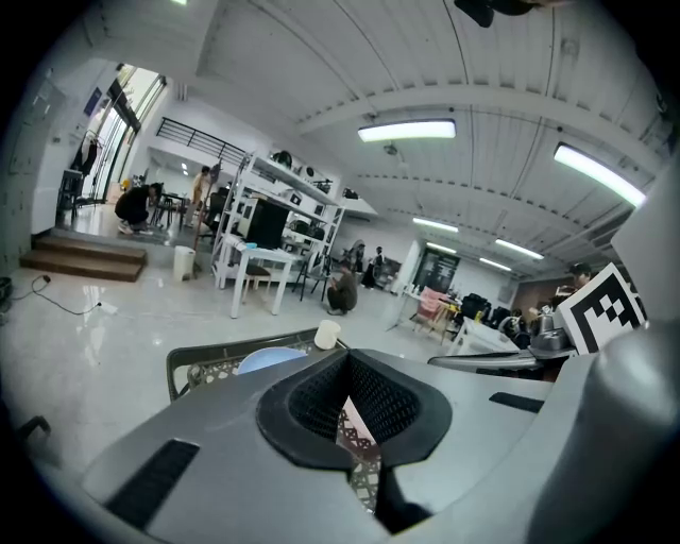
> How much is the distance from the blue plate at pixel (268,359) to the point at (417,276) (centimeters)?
Roughly 587.9cm
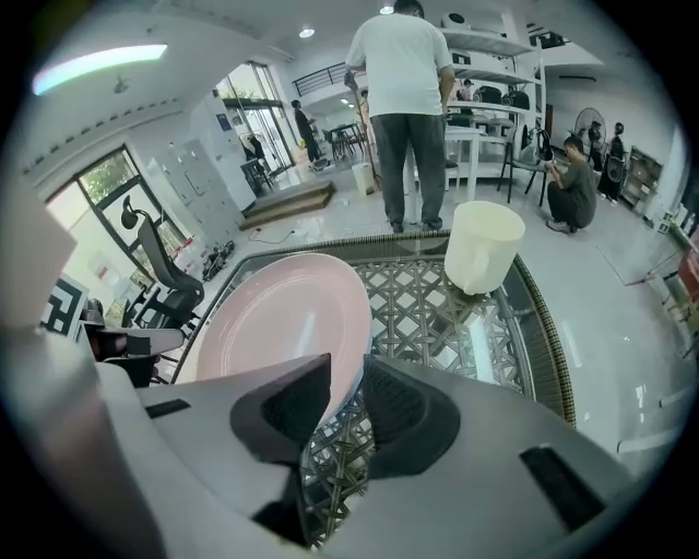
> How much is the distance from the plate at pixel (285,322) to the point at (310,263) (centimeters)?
Roughly 7.9cm
